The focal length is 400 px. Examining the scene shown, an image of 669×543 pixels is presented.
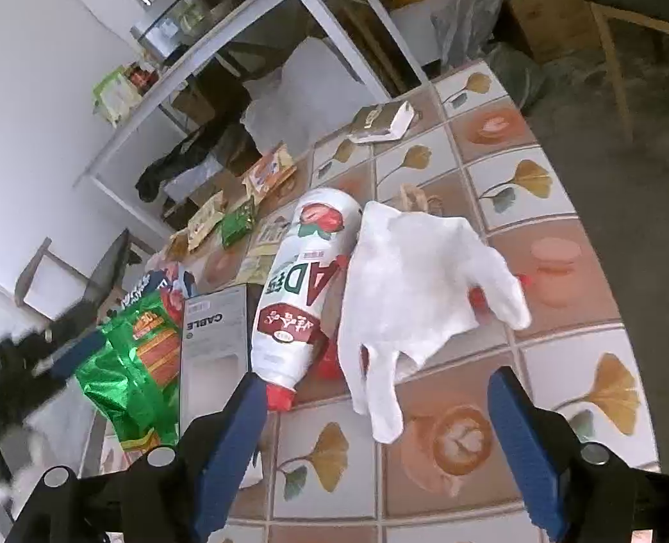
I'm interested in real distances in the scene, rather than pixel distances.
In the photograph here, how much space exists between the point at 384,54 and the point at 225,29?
86.2 centimetres

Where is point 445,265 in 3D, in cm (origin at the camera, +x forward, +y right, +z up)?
(25.8, 7.4, 0.4)

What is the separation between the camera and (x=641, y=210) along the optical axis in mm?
647

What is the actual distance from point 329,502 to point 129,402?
0.282 m

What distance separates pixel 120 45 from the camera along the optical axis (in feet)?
6.649

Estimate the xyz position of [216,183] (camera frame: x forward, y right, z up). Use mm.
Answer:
(1443, -454, 336)

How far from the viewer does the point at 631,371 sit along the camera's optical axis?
7.15 inches

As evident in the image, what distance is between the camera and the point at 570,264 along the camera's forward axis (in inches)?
9.33

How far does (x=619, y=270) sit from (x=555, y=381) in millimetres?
609

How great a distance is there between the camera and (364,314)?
0.843ft

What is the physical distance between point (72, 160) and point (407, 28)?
1.746 m

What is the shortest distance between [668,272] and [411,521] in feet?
2.297

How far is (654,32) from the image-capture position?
0.736 m

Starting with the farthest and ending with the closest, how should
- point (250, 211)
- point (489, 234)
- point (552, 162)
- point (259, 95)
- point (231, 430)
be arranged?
point (259, 95)
point (552, 162)
point (250, 211)
point (489, 234)
point (231, 430)

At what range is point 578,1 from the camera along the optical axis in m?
0.917

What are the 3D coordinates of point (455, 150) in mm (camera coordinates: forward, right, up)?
(372, 121, 124)

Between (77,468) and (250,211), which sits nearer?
(250,211)

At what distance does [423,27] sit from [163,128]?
4.207 ft

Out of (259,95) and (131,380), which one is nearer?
(131,380)

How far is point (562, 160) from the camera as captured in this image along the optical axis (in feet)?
2.818

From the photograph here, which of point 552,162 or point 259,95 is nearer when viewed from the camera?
point 552,162

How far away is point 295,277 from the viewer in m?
0.308

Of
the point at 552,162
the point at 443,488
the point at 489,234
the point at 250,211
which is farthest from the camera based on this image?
the point at 552,162
